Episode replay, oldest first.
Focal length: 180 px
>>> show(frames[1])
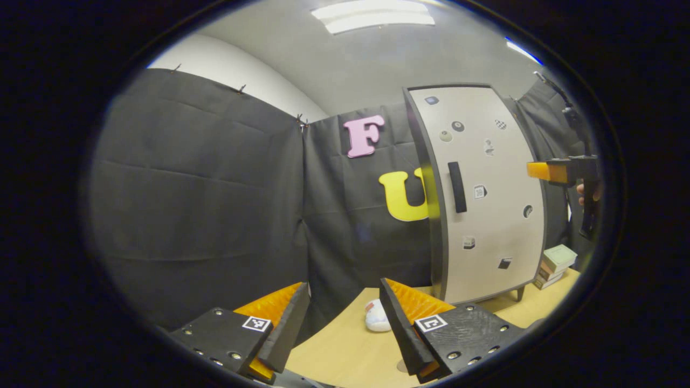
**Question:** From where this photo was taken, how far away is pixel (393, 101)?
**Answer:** 247.3 centimetres

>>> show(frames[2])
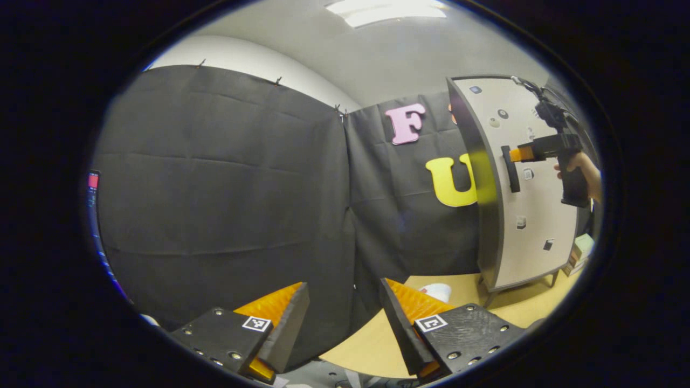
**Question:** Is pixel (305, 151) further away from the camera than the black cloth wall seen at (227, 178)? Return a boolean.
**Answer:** true

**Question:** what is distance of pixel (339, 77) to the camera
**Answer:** 205.9 centimetres

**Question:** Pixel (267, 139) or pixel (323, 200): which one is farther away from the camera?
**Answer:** pixel (323, 200)

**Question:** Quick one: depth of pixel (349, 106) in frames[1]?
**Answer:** 271.0 centimetres

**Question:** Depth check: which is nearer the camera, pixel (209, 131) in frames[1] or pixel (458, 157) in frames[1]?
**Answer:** pixel (458, 157) in frames[1]

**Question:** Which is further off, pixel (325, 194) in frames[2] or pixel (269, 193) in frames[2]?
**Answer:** pixel (325, 194) in frames[2]

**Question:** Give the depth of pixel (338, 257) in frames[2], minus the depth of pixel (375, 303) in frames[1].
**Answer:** 44.9 centimetres

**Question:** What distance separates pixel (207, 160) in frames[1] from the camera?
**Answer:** 60.8 centimetres

